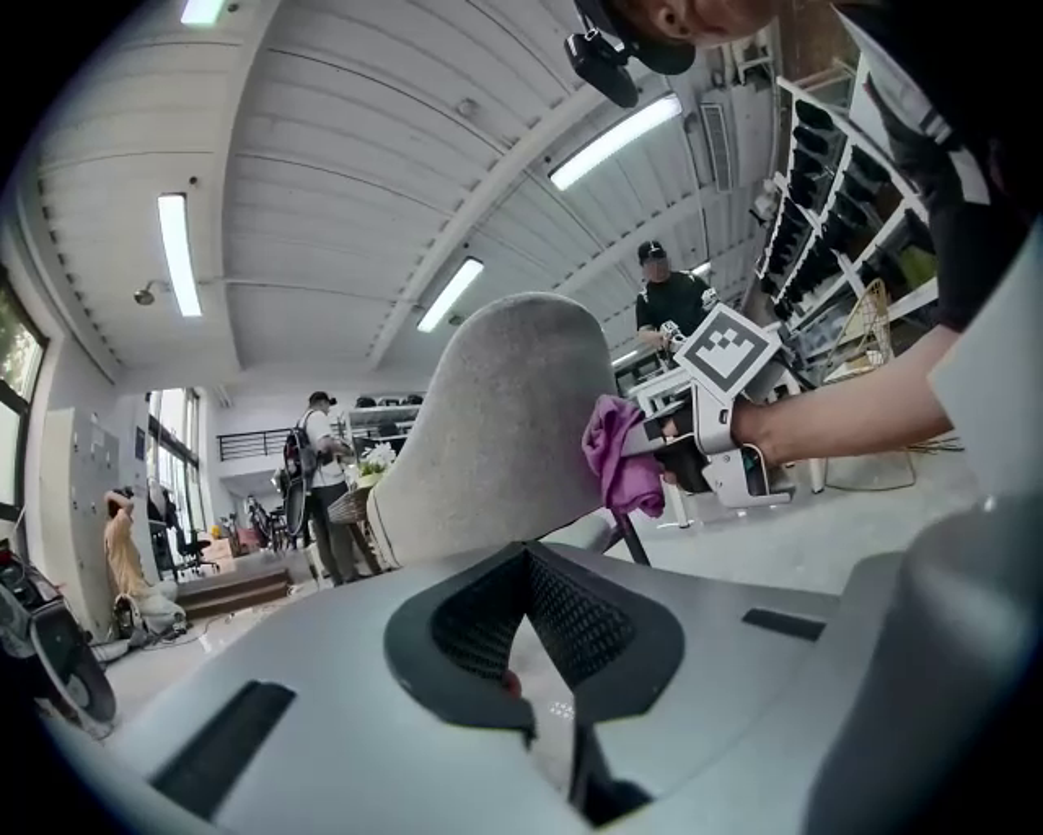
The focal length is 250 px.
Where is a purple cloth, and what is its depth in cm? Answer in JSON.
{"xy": [631, 485], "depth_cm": 24.0}
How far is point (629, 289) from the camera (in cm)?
414.2
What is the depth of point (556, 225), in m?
2.399
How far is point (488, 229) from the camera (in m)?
2.204
